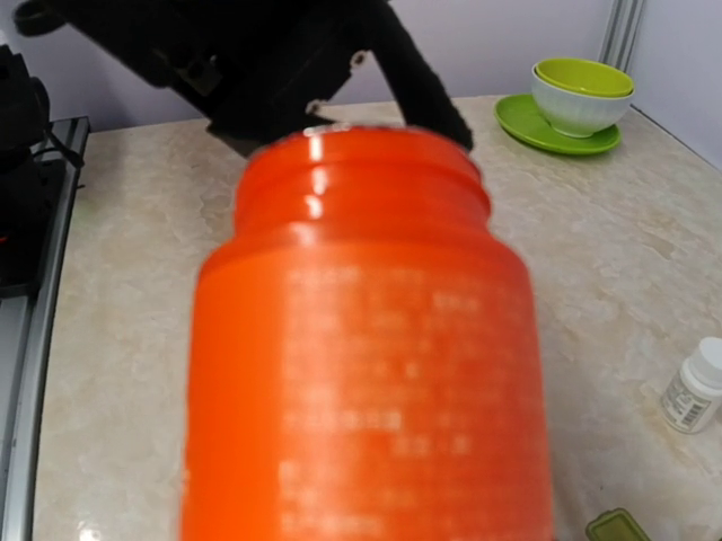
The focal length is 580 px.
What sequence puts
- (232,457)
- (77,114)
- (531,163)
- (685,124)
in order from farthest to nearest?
(685,124) > (77,114) > (531,163) > (232,457)

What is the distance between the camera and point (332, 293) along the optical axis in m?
0.06

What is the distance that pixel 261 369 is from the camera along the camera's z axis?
0.06 meters

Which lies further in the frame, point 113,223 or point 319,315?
point 113,223

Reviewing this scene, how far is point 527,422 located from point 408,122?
0.295 feet

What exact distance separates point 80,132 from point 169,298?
0.32 metres

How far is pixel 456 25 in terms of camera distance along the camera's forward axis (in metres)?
0.71

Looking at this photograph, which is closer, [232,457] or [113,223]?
[232,457]

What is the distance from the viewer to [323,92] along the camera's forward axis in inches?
6.46

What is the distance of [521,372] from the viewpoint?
68 millimetres

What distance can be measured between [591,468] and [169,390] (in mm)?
261

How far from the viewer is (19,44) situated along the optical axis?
0.56 metres

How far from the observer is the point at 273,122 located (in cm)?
15.7

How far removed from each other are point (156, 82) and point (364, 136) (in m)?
0.10

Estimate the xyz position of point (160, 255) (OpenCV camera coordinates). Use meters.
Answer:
(-0.156, -0.013, 0.450)

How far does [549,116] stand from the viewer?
62.4 centimetres

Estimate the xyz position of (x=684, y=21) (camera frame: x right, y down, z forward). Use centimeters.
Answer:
(43.7, -33.1, 66.6)

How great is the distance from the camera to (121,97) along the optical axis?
642mm

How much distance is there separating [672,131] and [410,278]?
816 millimetres

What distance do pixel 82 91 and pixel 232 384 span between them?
67.6 cm

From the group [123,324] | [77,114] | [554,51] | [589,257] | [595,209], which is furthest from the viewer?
[554,51]

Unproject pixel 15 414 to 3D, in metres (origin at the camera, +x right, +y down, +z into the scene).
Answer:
(-0.212, 0.090, 0.323)

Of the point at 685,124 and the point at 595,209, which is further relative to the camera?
the point at 685,124
